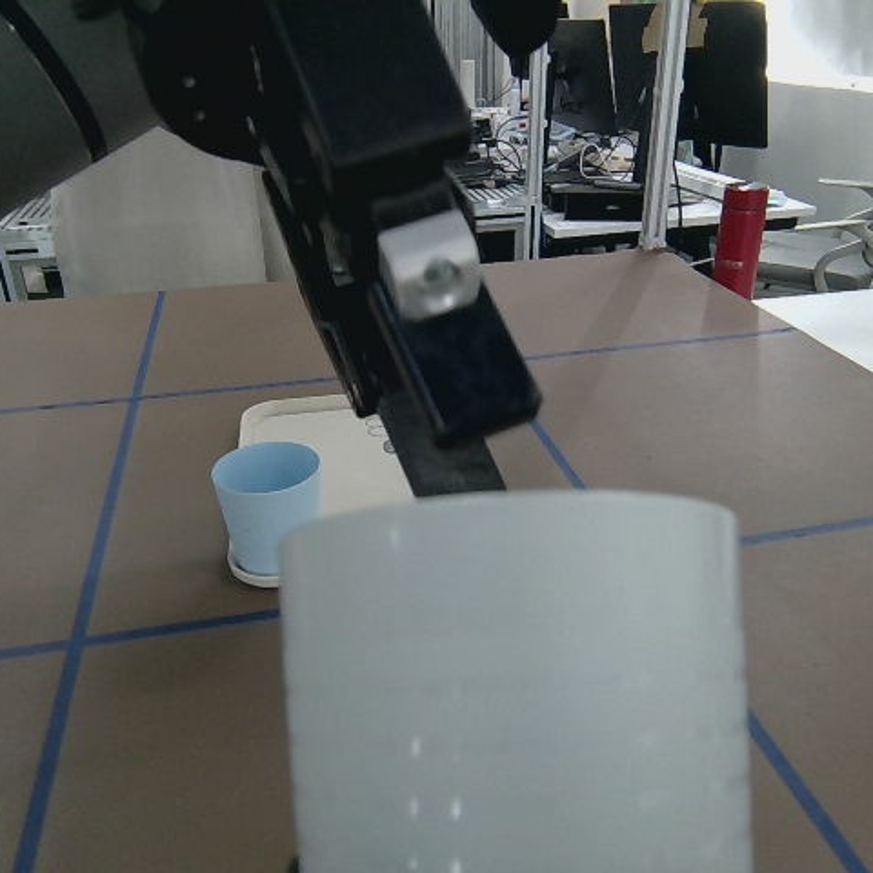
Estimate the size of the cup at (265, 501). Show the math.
True size ≈ 9.8 cm
Endpoints: (265, 442), (265, 575)
Apparent size = 575 - 442 = 133 px
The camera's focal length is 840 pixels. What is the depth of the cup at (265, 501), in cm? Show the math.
Depth = focal length * true size / apparent size = 840 * 9.8 / 133 = 61.9 cm
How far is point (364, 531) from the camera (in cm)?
14.0
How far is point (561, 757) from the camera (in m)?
0.133
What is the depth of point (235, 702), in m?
0.513
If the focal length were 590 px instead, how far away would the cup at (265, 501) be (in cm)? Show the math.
Depth = focal length * true size / apparent size = 590 * 9.8 / 133 = 43.5 cm
